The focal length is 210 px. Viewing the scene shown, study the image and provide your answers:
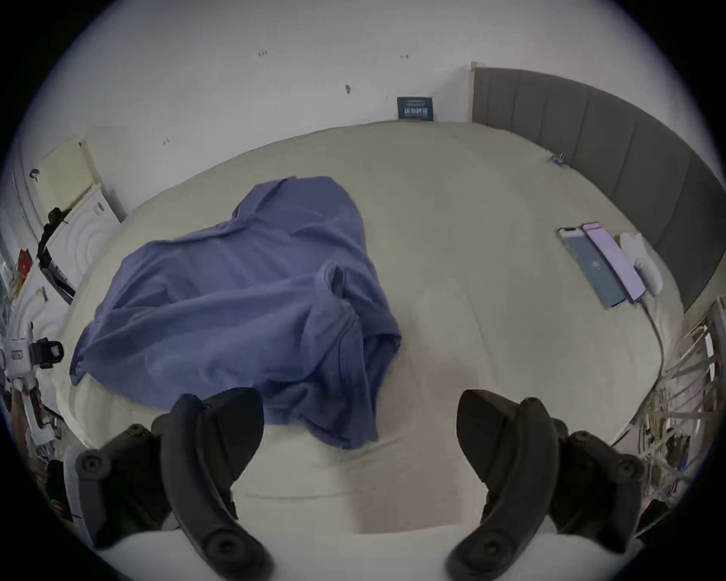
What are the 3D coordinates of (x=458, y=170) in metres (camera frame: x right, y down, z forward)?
(0.181, -0.228, 0.340)

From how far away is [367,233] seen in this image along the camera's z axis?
0.831 ft

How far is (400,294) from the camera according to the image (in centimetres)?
19.9

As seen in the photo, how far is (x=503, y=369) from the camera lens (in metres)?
0.145

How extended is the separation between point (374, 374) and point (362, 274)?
9.9cm

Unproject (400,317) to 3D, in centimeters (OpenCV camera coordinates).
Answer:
(3.3, 2.3, 18.6)

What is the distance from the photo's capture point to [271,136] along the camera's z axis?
30.66 inches

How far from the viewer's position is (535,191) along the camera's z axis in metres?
0.282

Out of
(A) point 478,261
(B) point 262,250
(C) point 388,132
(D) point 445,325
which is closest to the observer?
(D) point 445,325

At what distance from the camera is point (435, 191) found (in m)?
0.299

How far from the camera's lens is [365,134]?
590 mm

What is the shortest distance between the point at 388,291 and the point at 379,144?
0.481 meters

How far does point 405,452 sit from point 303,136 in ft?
3.409

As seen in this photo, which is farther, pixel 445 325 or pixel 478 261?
pixel 478 261

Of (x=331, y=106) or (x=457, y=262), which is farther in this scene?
(x=331, y=106)

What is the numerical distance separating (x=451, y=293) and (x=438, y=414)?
109mm

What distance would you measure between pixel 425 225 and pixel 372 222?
0.068 meters

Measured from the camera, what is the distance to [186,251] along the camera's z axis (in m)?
0.300

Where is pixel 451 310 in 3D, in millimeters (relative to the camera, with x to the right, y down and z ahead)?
(79, 18, 183)

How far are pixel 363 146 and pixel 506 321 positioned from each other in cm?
53.9

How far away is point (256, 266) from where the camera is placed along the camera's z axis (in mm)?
280

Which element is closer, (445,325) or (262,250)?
(445,325)

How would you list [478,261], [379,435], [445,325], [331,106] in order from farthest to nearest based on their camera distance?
[331,106]
[478,261]
[445,325]
[379,435]
